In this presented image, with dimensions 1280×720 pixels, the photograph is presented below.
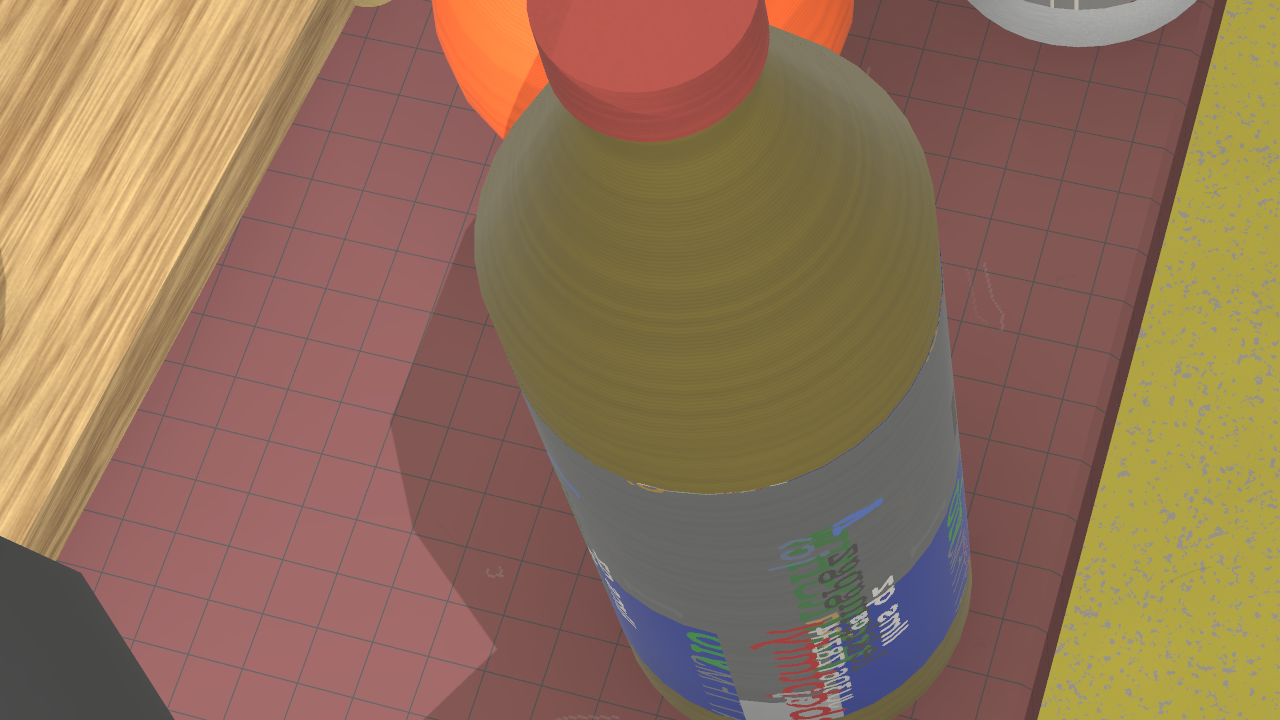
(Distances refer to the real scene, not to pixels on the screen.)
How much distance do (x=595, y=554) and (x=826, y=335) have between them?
10.3cm

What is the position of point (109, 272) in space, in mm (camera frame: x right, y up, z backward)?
(-107, 18, -603)

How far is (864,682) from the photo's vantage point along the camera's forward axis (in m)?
0.533

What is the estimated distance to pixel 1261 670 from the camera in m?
1.275

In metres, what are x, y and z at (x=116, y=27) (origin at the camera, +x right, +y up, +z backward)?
(-0.110, 0.070, -0.627)

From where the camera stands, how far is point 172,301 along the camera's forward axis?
0.606 metres

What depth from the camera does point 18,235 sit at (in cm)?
60.9

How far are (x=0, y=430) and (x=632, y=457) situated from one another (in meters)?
0.200

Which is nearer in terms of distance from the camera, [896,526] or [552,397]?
[552,397]

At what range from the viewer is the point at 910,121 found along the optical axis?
0.611m

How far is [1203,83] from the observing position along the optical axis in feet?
2.077

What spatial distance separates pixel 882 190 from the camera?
420 mm

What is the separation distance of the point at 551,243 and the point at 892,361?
54mm

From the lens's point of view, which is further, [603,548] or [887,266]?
[603,548]

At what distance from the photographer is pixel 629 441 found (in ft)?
1.410

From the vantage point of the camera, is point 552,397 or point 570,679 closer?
point 552,397

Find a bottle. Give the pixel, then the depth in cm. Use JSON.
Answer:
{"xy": [736, 354], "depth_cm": 41.4}

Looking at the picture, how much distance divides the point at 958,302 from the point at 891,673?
90 millimetres
